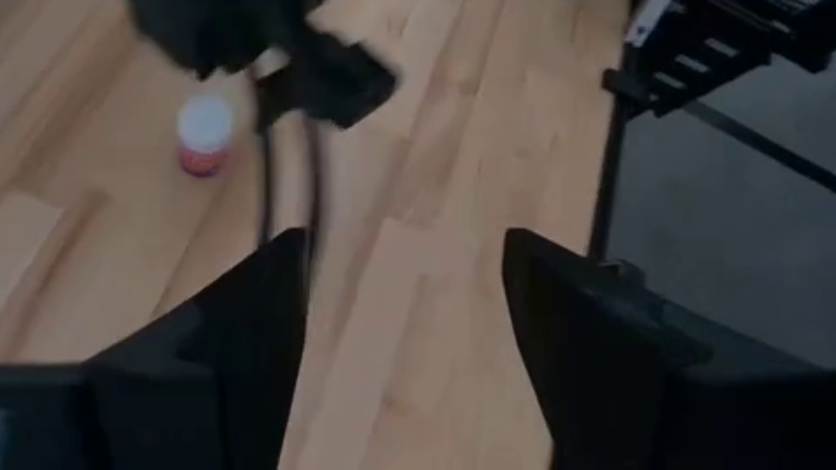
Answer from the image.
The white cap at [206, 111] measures thirty-six millimetres across.
